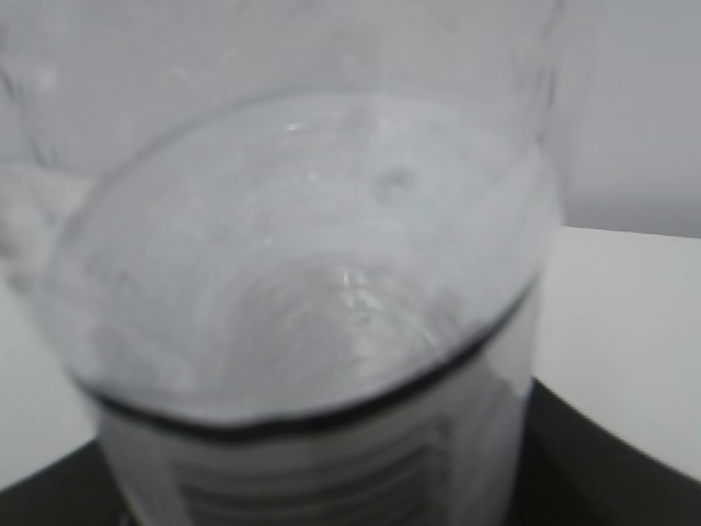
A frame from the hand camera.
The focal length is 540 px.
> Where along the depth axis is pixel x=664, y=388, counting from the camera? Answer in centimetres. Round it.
24cm
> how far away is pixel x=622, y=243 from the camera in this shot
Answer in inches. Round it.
13in
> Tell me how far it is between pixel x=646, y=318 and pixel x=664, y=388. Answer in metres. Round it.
0.04m
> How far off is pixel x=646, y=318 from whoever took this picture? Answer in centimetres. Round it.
27cm
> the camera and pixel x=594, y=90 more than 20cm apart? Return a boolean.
True
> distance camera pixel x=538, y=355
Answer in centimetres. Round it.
26cm
